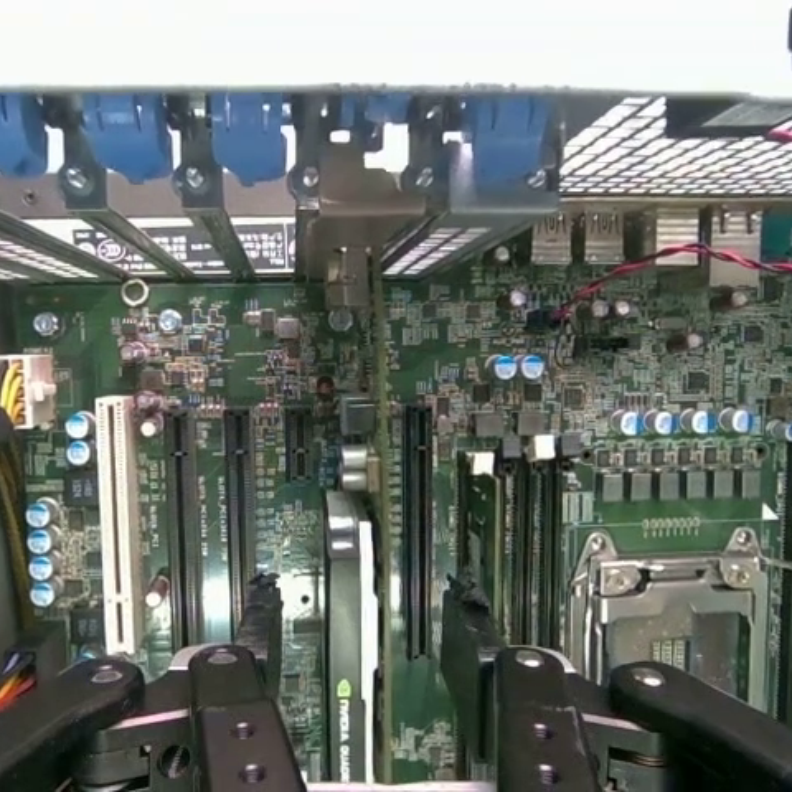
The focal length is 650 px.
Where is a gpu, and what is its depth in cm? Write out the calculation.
Position in the image: (350, 660)
Edge pixels: (327, 636), (377, 636)
Apparent span = 377 - 327 = 50 px
Actual span: about 1.2 cm
Depth = focal length * actual span / apparent span = 650 * 1.2 / 50 = 15.6 cm
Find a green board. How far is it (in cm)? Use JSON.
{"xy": [282, 495], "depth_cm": 22.8}
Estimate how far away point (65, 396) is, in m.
0.22
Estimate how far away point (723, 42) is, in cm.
7.6
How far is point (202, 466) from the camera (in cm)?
22.6
